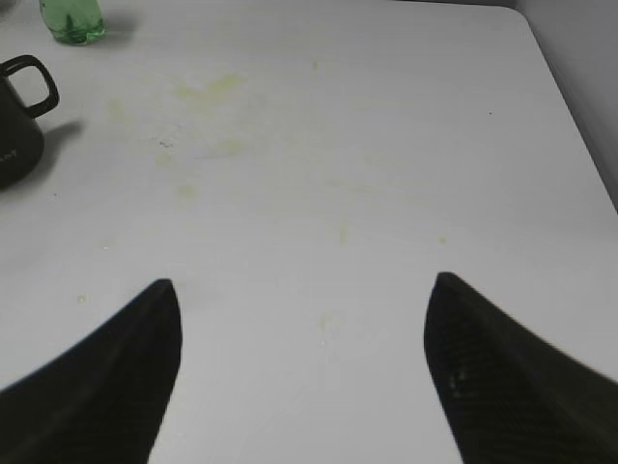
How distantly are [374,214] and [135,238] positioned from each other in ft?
0.636

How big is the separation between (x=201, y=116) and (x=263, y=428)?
0.297m

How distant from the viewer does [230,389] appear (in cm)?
30.5

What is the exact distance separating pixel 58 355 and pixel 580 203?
1.399 feet

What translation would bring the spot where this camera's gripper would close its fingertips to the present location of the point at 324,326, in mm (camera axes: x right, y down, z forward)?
(11, 53, 214)

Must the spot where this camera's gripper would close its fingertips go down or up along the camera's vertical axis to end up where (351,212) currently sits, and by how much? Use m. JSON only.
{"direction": "up", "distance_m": 0.027}

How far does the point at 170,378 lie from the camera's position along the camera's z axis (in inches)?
4.40

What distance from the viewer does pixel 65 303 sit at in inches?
13.28

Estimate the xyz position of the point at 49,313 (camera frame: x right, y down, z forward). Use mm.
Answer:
(-181, 69, 332)

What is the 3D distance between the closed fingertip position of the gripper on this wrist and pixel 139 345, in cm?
4.3

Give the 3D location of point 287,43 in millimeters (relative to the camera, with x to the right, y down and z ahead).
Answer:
(-28, -200, 554)

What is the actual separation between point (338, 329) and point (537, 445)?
0.266 metres

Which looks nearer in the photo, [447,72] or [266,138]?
[266,138]

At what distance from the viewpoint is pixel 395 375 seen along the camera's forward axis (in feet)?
1.034

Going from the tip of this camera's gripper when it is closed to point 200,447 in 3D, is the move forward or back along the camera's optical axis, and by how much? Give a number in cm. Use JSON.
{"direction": "forward", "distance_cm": 16.3}

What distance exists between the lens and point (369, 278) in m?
0.360

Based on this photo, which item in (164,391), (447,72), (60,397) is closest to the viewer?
(60,397)

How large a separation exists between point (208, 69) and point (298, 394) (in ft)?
1.181

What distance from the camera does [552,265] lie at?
37.5 centimetres

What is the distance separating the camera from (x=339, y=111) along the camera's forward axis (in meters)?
0.481

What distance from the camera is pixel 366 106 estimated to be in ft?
1.598

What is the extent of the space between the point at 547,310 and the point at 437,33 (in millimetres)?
372

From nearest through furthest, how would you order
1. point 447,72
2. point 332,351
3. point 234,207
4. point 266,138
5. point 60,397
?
point 60,397, point 332,351, point 234,207, point 266,138, point 447,72

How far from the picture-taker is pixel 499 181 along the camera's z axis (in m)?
0.430

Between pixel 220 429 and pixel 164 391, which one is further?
pixel 220 429

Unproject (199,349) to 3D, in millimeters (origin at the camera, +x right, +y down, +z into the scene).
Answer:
(-75, 91, 320)

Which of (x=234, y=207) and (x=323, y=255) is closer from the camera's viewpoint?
(x=323, y=255)
